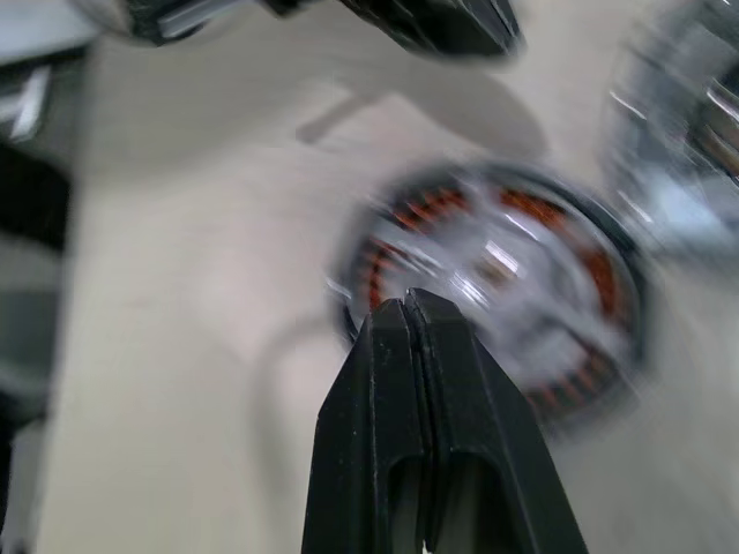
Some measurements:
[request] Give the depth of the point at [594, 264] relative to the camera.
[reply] 13.8 cm
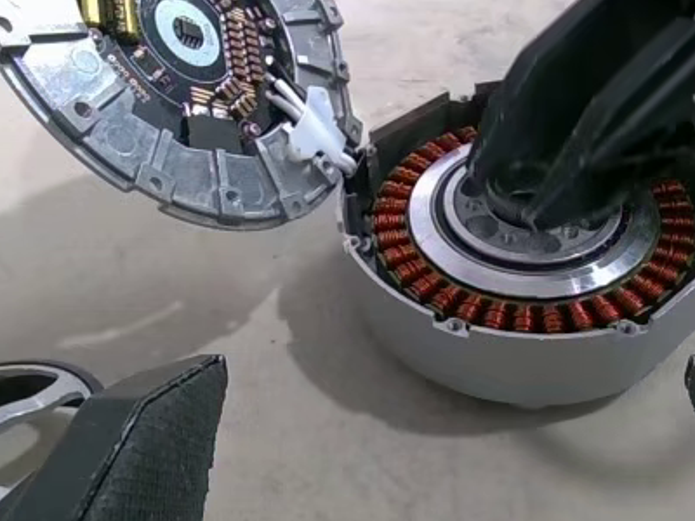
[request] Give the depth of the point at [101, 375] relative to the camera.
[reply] 17.1 cm
